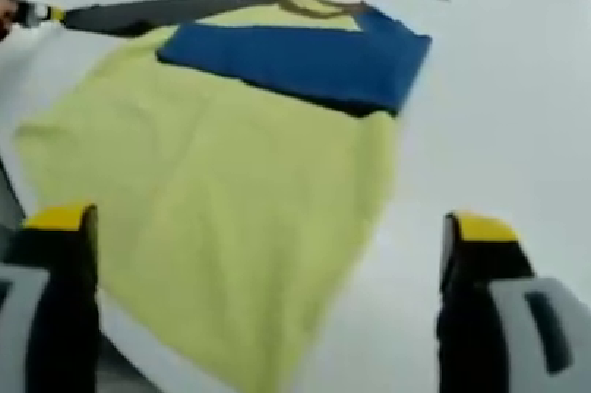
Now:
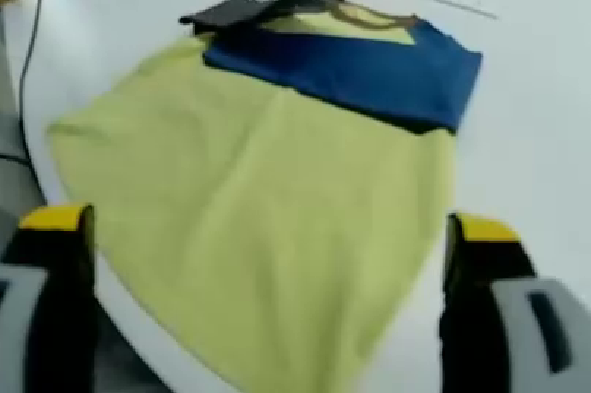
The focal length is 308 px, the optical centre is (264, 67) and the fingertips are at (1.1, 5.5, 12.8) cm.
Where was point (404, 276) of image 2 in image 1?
[344, 257]
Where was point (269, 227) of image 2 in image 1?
[215, 215]
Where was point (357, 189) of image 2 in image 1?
[297, 173]
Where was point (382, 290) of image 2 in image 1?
[322, 269]
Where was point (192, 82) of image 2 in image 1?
[145, 79]
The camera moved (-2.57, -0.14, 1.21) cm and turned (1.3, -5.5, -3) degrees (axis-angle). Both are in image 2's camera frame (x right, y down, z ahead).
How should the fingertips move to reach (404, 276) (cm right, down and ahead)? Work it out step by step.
Same point in image 1: (344, 257)
Lens distortion: too large to triangulate
Depth ≈ 14.0 cm
Right of the camera ≈ 8.5 cm
Down from the camera ≈ 12.7 cm
From the fingertips = (right, down, depth) - fingertips = (8.5, 12.7, 14.0) - (1.1, 5.5, 12.8) = (7.4, 7.2, 1.2) cm
Between the fingers? no
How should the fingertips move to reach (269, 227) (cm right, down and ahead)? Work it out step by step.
Same point in image 1: (215, 215)
Lens distortion: too large to triangulate
Depth ≈ 18.7 cm
Right of the camera ≈ 0.4 cm
Down from the camera ≈ 10.7 cm
From the fingertips = (right, down, depth) - fingertips = (0.4, 10.7, 18.7) - (1.1, 5.5, 12.8) = (-0.7, 5.2, 5.9) cm
Between the fingers? no
